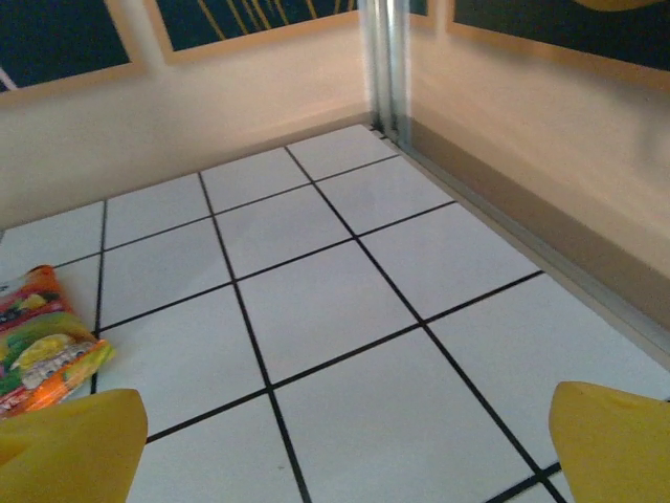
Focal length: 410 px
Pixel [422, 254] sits 309 mm from the camera.
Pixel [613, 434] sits 72 mm from the camera.
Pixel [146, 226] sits 384 mm from the camera.
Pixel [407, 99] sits 500 mm from the camera.
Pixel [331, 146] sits 463 mm from the camera.
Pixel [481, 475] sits 188 mm from the camera.
